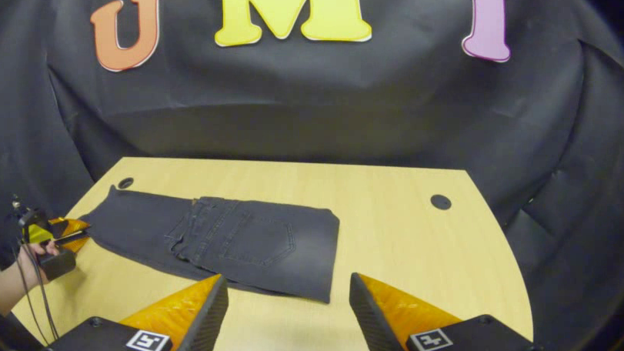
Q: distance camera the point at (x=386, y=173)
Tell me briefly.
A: Looks like 65.0cm.
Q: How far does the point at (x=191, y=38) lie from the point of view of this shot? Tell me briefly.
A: Depth: 44.8cm.
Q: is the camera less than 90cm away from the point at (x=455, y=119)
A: yes
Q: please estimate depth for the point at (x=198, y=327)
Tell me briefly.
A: Estimated at 7.9cm.
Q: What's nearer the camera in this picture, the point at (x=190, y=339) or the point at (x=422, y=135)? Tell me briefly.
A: That would be the point at (x=190, y=339).
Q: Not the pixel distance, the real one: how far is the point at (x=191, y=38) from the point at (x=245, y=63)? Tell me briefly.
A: The distance is about 15.6cm.
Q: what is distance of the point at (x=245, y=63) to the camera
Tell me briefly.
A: 50.0cm or so.
